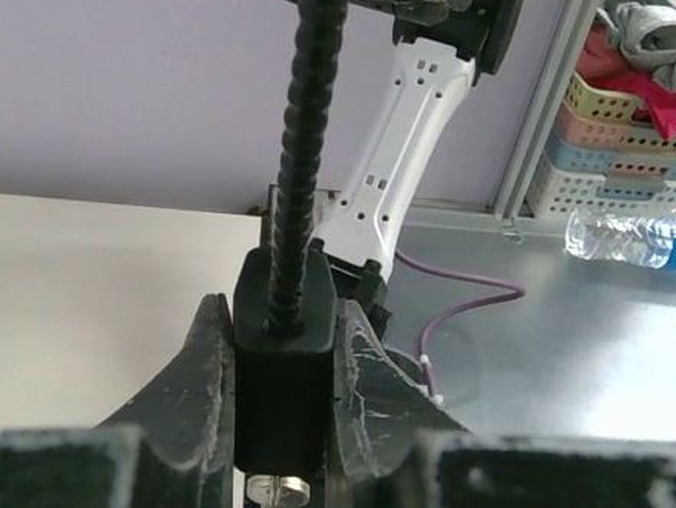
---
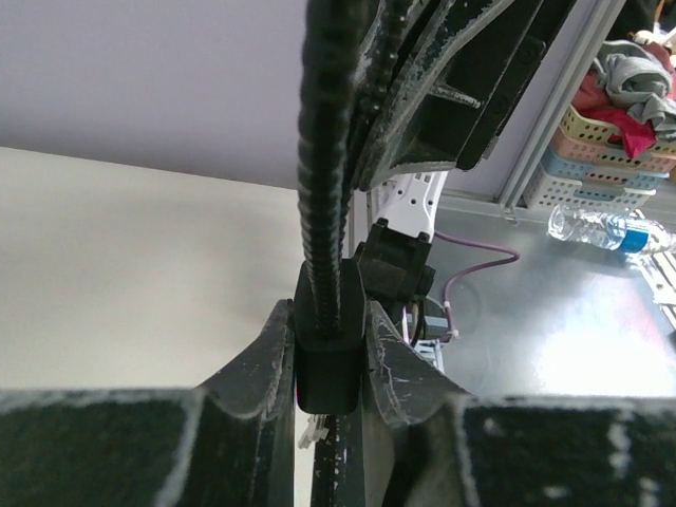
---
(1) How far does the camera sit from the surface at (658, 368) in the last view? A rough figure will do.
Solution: Estimated at 61 centimeters.
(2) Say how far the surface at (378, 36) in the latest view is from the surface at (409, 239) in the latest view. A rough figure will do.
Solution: 38 centimeters
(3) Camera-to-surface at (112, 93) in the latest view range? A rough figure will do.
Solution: It's about 71 centimeters away.
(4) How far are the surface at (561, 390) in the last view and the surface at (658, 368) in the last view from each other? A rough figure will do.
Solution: The distance is about 17 centimeters.
